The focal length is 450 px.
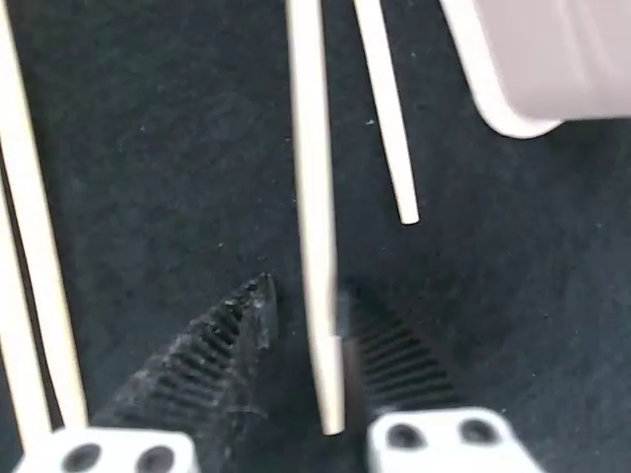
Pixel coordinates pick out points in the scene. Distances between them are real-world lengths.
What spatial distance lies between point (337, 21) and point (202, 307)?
0.081 m

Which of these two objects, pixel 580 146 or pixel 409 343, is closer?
pixel 409 343

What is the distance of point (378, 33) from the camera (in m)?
0.116

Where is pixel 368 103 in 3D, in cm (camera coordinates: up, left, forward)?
(3.4, -1.6, 12.0)

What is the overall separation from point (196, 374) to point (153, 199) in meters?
0.043

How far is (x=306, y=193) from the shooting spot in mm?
118

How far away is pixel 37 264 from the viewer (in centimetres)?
10.3

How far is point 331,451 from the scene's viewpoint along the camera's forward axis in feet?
0.445

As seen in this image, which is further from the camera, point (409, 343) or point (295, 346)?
point (295, 346)

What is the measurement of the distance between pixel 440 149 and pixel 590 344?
0.094 m

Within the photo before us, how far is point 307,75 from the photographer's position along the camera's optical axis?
0.112 meters

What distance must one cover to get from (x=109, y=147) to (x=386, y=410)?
83 mm

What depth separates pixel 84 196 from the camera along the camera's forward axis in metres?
0.105

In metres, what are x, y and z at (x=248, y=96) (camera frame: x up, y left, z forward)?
(0.033, 0.015, 0.111)

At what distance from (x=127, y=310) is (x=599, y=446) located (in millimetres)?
178

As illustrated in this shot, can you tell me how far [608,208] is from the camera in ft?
0.494

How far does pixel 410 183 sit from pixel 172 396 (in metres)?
0.080

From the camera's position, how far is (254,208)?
4.57 inches

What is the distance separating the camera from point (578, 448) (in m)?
0.166

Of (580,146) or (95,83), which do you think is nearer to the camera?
(95,83)

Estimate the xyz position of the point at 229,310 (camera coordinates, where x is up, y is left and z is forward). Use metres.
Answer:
(-0.020, 0.019, 0.108)
